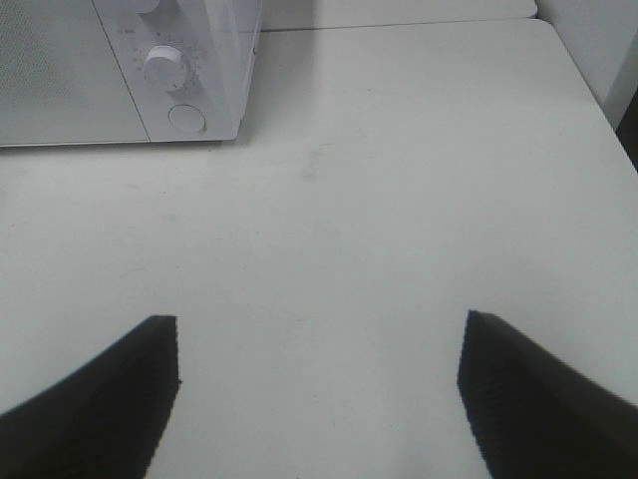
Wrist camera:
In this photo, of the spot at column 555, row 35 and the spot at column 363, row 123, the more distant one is the spot at column 555, row 35.
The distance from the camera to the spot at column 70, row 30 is 0.433 m.
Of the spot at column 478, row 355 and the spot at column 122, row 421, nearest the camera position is the spot at column 122, row 421.
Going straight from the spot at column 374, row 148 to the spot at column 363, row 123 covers 0.043 m.
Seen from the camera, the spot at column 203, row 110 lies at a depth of 0.492 m.
